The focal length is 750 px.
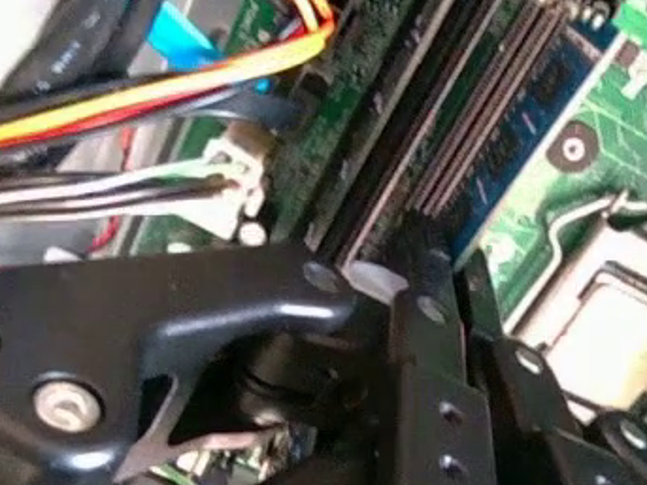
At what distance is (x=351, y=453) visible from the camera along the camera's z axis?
0.296 feet

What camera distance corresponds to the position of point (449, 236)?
0.164 m

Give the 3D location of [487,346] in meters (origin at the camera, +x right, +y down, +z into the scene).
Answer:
(0.029, 0.018, 0.129)

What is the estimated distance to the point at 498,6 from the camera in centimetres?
15.6

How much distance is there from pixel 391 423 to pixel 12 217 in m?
0.080

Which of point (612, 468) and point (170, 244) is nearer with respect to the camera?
point (612, 468)

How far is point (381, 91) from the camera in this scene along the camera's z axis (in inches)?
6.16

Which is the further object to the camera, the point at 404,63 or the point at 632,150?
the point at 632,150

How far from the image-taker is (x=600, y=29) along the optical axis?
0.474 feet

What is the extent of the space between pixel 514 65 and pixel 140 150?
0.091 m

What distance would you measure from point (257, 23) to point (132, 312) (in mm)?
96

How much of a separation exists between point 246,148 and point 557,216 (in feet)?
0.249

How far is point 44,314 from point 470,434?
5.3 cm

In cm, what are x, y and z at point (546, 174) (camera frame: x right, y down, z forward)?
(5.3, -1.6, 17.5)

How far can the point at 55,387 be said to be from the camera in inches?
3.00

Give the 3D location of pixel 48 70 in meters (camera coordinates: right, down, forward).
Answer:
(-0.043, -0.026, 0.122)

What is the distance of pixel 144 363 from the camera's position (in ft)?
0.289

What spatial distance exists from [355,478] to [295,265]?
0.042m

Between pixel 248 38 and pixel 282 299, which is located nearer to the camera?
pixel 282 299

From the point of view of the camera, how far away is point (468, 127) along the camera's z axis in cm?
16.5

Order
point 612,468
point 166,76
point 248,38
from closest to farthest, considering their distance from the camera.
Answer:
point 612,468
point 166,76
point 248,38

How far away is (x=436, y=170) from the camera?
0.556ft

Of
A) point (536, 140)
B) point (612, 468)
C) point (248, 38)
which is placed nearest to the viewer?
point (612, 468)
